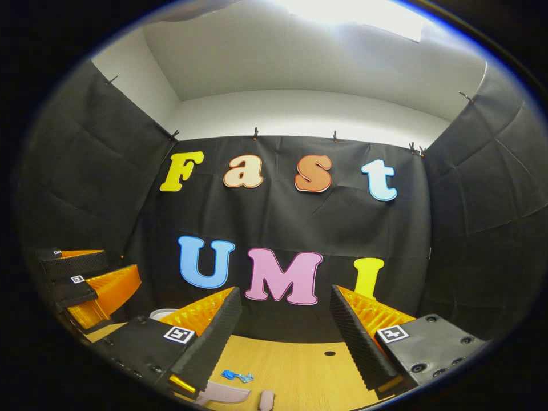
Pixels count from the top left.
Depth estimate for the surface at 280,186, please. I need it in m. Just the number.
1.176
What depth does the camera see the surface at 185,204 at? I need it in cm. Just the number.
123.5
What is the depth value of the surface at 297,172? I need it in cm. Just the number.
121.7
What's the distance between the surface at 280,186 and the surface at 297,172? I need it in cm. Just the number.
17.1
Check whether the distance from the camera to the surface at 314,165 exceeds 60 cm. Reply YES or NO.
YES.
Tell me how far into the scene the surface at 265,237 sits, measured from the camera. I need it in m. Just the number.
1.076
